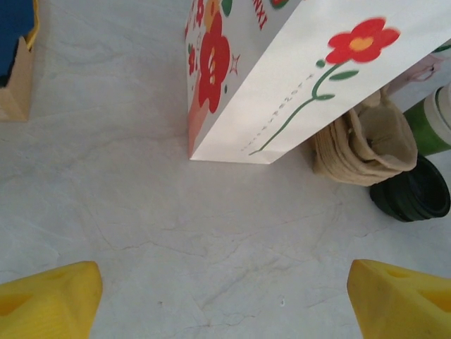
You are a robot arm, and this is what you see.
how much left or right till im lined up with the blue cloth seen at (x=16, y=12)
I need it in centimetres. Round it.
The side-to-side move that centers the gripper on the blue cloth seen at (x=16, y=12) is 20 centimetres left.

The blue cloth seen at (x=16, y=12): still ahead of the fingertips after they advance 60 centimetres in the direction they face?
Nope.

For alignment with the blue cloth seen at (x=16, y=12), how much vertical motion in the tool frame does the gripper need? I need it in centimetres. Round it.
In the gripper's frame, the blue cloth seen at (x=16, y=12) sits relative to its pointing line, up or down, at 9 centimetres up.

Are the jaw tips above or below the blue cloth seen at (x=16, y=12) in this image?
In the image, the jaw tips are below the blue cloth seen at (x=16, y=12).

